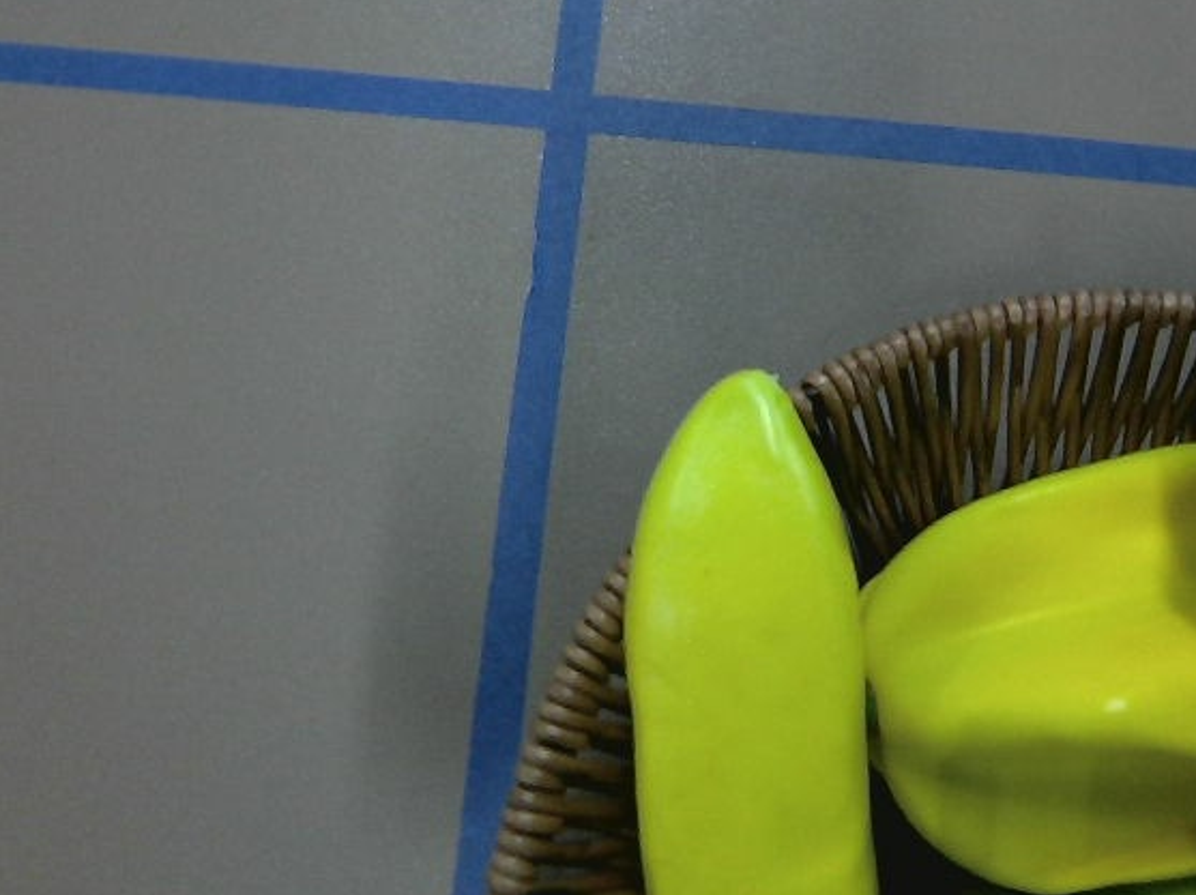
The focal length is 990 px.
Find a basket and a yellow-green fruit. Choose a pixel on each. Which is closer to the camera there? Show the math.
Basket: at (978, 400), depth: about 18.5 cm
Yellow-green fruit: at (744, 604), depth: about 13.7 cm
Comparison: 13.7 < 18.5
Closer: yellow-green fruit
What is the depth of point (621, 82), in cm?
23.9
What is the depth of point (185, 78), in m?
0.234
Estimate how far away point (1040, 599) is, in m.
0.141
